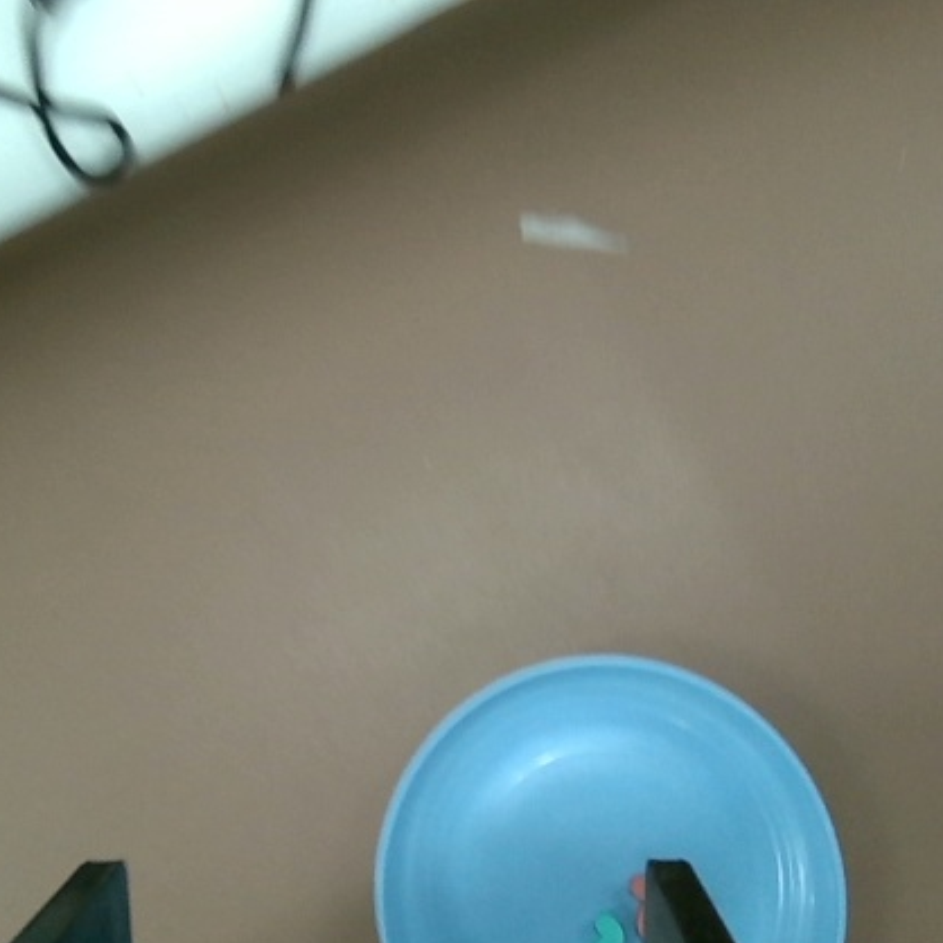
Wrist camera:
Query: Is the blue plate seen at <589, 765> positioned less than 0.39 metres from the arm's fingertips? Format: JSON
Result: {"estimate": true}
